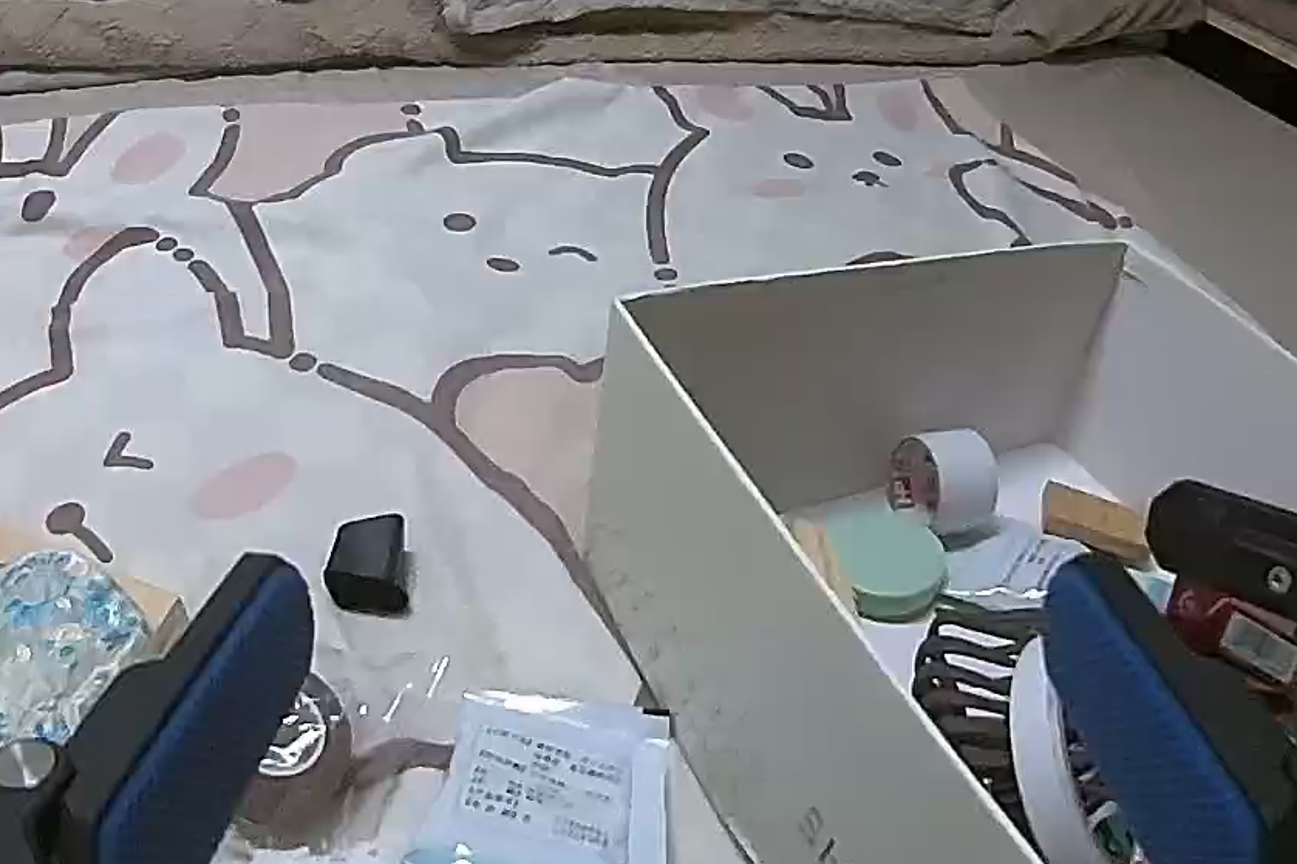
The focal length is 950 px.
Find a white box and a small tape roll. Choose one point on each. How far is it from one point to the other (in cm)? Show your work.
White box: at (752, 402), depth ≈ 34.3 cm
Small tape roll: at (940, 472), depth ≈ 36.0 cm
Difference across the image ≈ 8.3 cm
Depth difference = 36.0 − 34.3 = 1.7 cm
Distance = √(difference across the image² + depth difference²) = √(8.3² + 1.7²) = 8.5 cm
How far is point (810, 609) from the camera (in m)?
0.20
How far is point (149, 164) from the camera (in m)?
0.51
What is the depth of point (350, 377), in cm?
40.6
